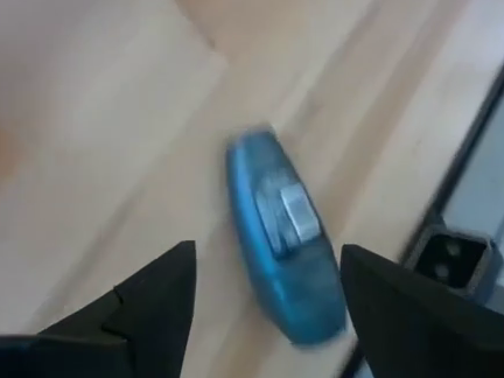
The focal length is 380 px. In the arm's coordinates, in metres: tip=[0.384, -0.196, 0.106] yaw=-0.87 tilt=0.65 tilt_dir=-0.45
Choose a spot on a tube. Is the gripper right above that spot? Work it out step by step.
Tube: at (285, 242)
Going straight down, the gripper lands at: (153, 218)
Gap right in the image ≈ 0.046 m
Gap up in the image ≈ -0.010 m
Image right, in the arm's axes = (cos(yaw), sin(yaw)) = (cos(-0.87), sin(-0.87)) = (0.645, -0.764)
Image up, in the arm's axes = (-sin(yaw), cos(yaw)) = (0.764, 0.645)
Move = gap right · image right + gap up · image up = 0.046 · (0.645, -0.764) + (-0.010) · (0.764, 0.645) = (0.022, -0.042) m
New position = tip + move = (0.384, -0.196) + (0.022, -0.042) = (0.406, -0.238) m
Length of the move = √(0.022² + (-0.042)²) = 0.047 m
Lined up (within 0.02 m)? 0.047 ≥ 0.02, so no
